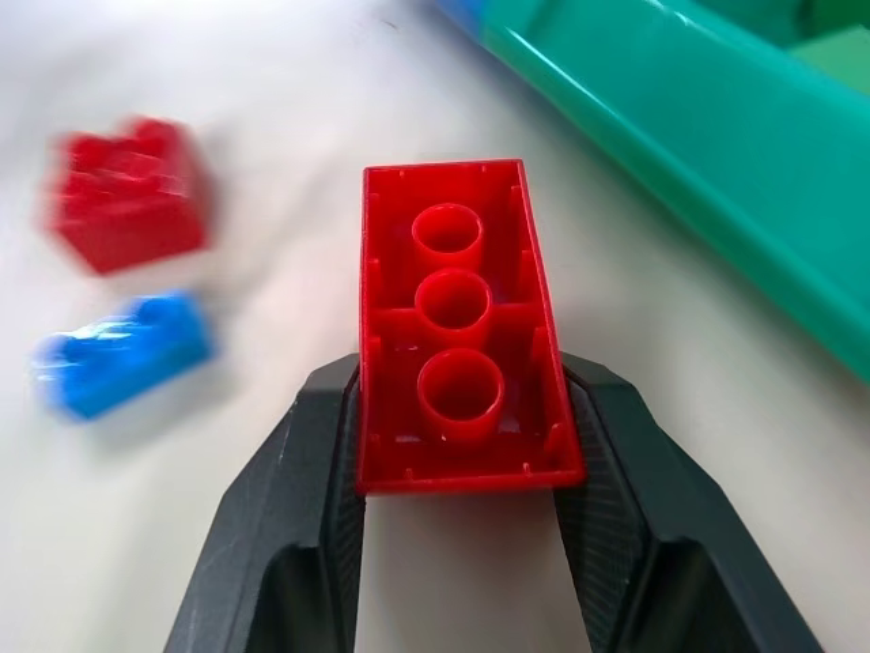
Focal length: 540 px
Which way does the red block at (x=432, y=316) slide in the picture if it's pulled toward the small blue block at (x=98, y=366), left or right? left
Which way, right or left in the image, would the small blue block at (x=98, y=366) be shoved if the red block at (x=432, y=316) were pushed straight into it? left
